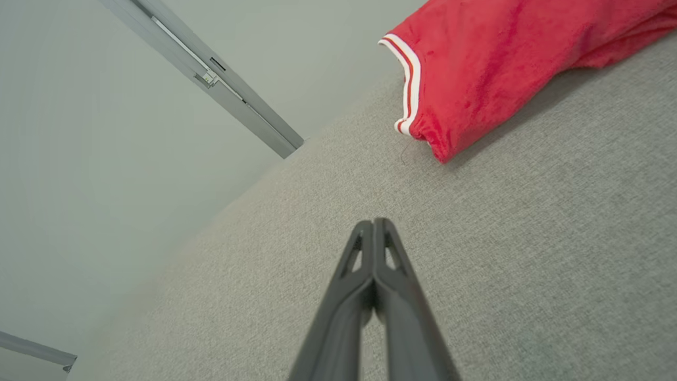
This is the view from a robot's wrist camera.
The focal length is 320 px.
1. Compute the depth of the garment at (521,39) in camera coordinates.
Looks like 0.192 metres.
2. Compute the depth of point (427,91) in camera coordinates.
Looks like 0.222 metres.
3. Compute the depth of point (505,203) in camera coordinates.
Looks like 0.182 metres.
